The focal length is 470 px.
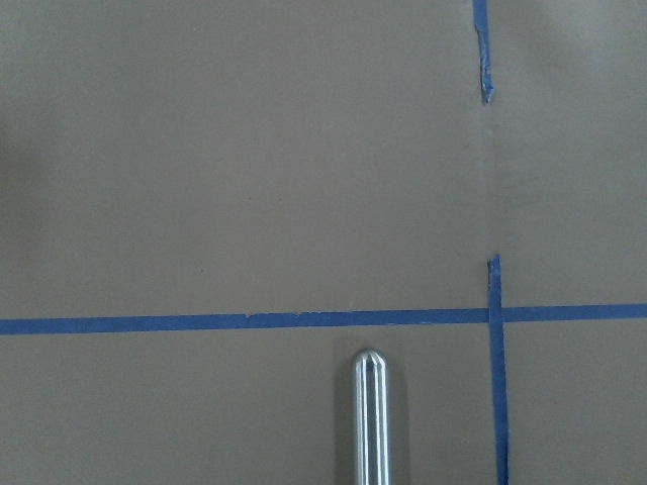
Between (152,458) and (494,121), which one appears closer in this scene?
(152,458)

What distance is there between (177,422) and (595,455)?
27.9 centimetres

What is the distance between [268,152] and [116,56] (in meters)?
0.121

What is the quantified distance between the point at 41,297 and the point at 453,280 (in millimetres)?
271

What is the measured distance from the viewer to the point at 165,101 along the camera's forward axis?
12.44 inches

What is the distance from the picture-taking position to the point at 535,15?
33.1cm

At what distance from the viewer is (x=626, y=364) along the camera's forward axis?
31.9 cm

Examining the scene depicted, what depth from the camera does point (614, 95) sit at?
0.330m

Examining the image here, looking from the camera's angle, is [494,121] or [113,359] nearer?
[113,359]

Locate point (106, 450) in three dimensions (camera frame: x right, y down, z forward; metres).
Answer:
(-0.140, 0.132, 0.301)

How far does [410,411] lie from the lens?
1.021 feet

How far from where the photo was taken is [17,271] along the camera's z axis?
0.305m

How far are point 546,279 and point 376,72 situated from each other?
0.601 feet

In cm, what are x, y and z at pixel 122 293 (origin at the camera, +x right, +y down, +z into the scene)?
(-13.1, 3.2, 30.7)

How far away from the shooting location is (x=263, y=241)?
31.3 centimetres

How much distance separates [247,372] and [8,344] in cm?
15.5

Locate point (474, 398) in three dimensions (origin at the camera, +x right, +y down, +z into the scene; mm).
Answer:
(100, 102, 313)

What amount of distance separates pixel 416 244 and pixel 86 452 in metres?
0.253

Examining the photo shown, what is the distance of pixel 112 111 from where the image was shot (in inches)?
12.36

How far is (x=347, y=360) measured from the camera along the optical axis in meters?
0.311
